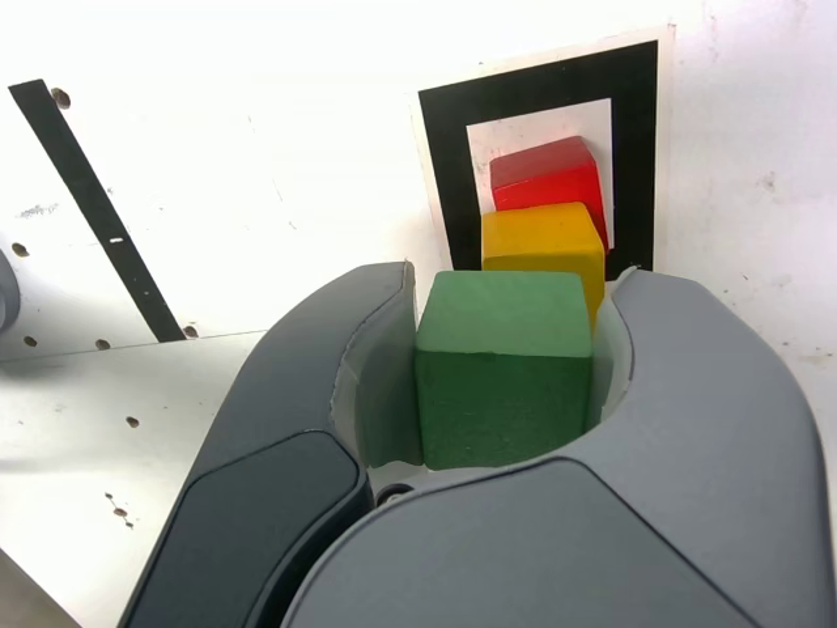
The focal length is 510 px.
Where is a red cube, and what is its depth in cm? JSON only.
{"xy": [551, 173], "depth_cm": 19.6}
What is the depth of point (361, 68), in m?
0.22
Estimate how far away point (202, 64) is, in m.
0.23
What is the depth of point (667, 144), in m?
0.22
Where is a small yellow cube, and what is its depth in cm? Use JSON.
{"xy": [551, 236], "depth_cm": 17.7}
